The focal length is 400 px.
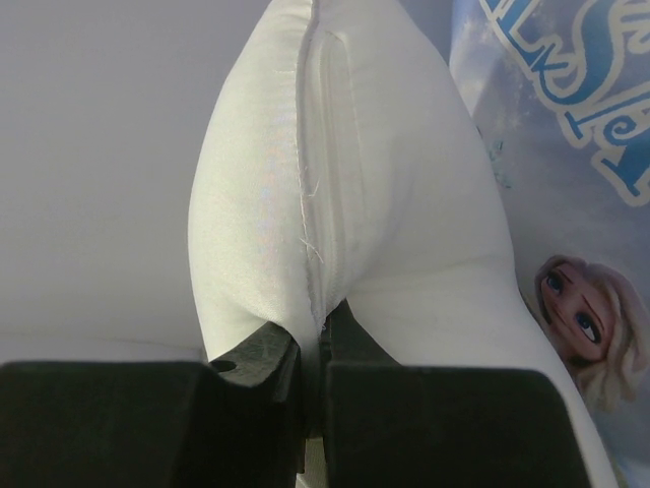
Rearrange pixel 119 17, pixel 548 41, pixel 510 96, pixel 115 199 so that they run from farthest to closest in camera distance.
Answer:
pixel 115 199 → pixel 119 17 → pixel 510 96 → pixel 548 41

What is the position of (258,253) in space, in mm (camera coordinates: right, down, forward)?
(-23, 4, 121)

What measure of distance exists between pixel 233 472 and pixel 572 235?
0.255 m

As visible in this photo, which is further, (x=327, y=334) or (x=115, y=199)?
(x=115, y=199)

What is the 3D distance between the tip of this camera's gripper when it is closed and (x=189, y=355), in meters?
1.087

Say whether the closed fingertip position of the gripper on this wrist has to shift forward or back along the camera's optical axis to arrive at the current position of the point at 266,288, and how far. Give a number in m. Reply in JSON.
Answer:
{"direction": "back", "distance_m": 0.034}

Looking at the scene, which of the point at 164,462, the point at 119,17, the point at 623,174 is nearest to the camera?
the point at 164,462

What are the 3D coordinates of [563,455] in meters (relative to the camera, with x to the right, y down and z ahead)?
(0.017, 0.016, 0.029)

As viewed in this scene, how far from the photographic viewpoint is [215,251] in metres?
0.132

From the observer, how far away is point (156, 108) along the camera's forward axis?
503 mm

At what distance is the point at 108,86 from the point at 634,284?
0.537m

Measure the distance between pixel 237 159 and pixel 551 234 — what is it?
0.216 metres

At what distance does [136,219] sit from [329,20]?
0.612 metres

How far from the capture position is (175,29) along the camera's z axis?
1.413 ft

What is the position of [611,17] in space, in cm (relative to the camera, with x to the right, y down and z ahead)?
(14.9, -12.0, 21.2)

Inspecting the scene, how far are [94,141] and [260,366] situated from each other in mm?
565

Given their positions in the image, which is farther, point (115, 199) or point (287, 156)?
point (115, 199)

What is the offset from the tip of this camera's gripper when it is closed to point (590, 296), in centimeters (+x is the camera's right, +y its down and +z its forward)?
(15.8, 1.4, 8.6)

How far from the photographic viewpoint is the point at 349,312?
10.9 centimetres

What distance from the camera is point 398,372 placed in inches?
1.31

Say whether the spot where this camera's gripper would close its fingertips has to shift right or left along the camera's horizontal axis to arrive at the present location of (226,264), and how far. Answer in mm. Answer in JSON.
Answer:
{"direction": "left", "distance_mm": 29}

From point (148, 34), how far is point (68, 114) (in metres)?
0.154

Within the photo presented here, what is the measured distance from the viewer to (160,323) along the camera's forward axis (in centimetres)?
98.4

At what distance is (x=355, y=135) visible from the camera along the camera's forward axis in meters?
0.136

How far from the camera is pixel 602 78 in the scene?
0.705 ft

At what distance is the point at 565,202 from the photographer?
0.798ft

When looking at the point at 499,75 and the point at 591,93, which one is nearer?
the point at 591,93
